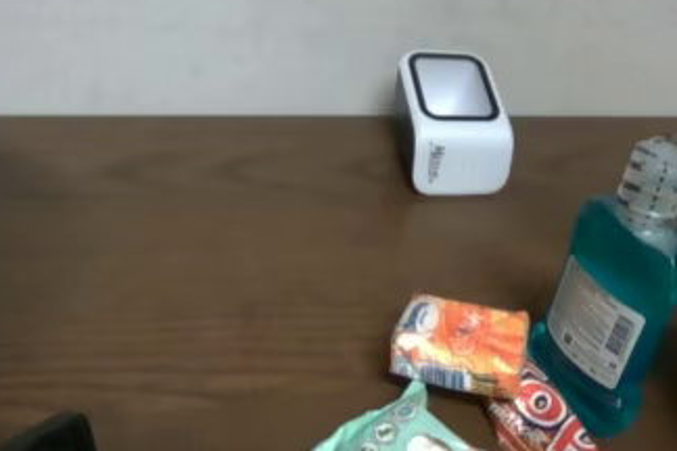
is the red-orange candy wrapper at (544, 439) down or up from the small orange packet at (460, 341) in the frame
[A] up [B] down
B
If we moved the small orange packet instead of the camera, which way sideways would it need to go to be horizontally centred in the photo?
[A] right [B] left
B
Is a gripper opening of 2.3 cm too small to fit around the small orange packet?
[A] Yes [B] No
A
